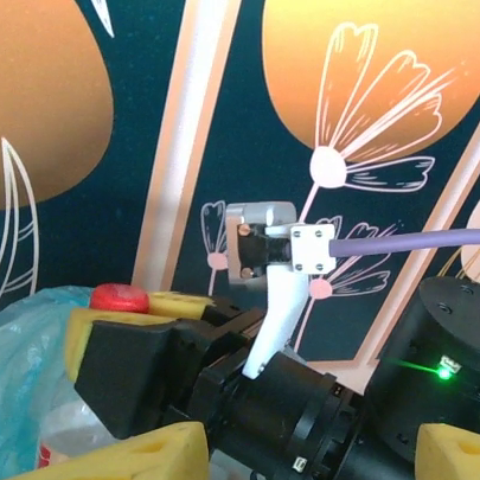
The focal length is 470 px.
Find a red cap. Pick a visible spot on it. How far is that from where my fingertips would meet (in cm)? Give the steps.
Where the fingertips would meet: pixel (311, 446), depth ≈ 9.4 cm
Red cap: pixel (108, 296), depth ≈ 25.6 cm
Ahead = object depth − fingertip depth = 25.6 − 9.4 = 16.2 cm
Right of the fingertips ≈ -10.9 cm
Down from the fingertips ≈ -2.2 cm
Distance = √(ahead² + right² + down²) = √(16.2² + (-10.9)² + (-2.2)²) = 19.6 cm
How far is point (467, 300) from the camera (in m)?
0.19
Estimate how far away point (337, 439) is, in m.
0.21
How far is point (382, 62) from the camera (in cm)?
46.0
